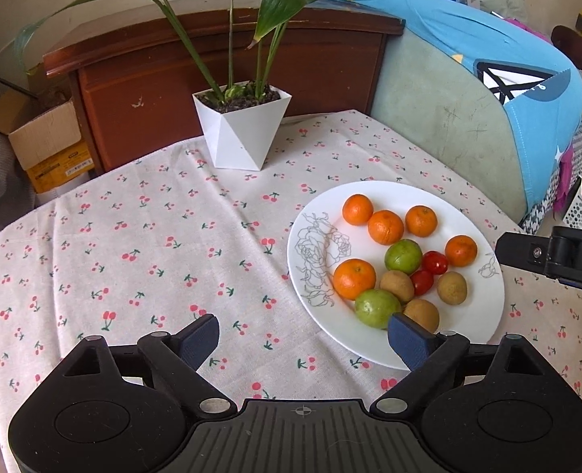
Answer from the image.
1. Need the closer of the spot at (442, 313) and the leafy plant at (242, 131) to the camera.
the spot at (442, 313)
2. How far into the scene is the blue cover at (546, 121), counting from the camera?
~25.1 cm
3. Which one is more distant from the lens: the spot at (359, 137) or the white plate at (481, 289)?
the spot at (359, 137)
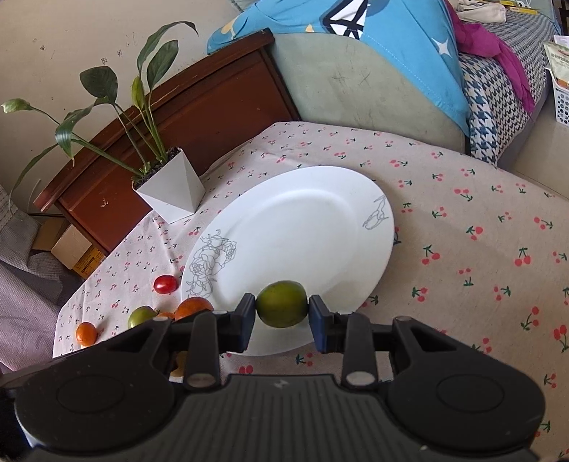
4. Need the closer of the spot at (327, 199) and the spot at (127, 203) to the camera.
the spot at (327, 199)
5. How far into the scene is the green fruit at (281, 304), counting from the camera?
~13.6 cm
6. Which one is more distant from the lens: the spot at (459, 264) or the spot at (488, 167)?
the spot at (488, 167)
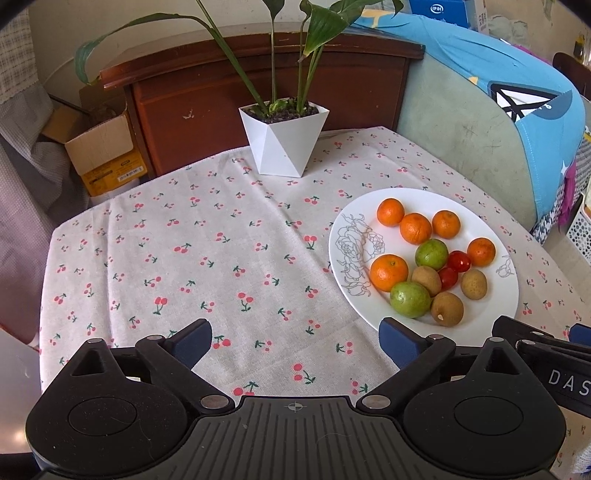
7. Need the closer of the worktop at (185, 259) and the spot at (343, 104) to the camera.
the worktop at (185, 259)
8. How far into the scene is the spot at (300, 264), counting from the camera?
~25.2 cm
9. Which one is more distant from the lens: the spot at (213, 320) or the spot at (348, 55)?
the spot at (348, 55)
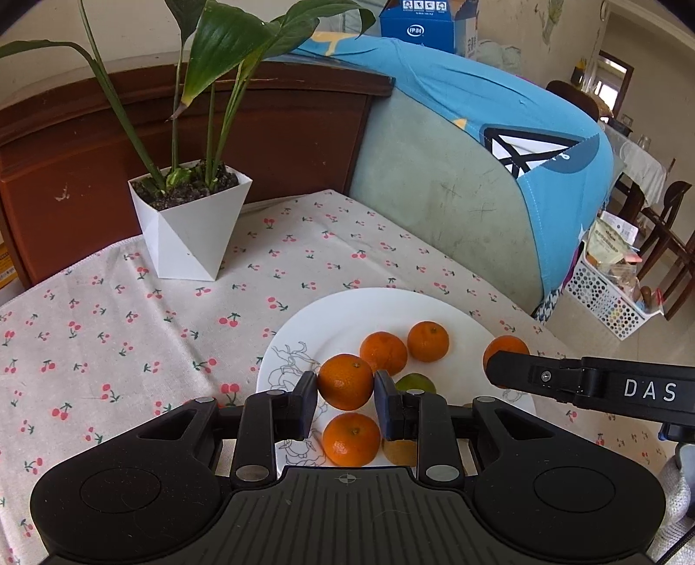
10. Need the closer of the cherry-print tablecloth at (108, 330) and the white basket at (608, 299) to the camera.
the cherry-print tablecloth
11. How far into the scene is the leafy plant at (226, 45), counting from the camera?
~6.8 cm
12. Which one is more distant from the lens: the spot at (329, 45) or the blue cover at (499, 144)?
the spot at (329, 45)
